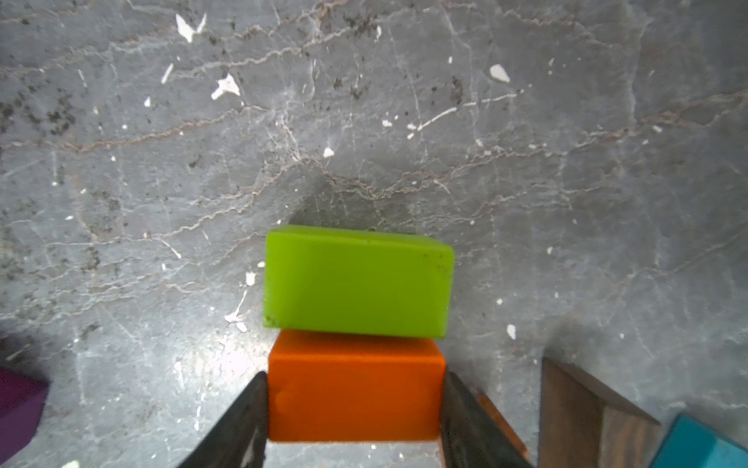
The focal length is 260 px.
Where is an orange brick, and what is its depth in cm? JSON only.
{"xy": [356, 389], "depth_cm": 8.6}
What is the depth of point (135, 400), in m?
0.114
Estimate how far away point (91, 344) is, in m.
0.110
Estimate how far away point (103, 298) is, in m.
0.109
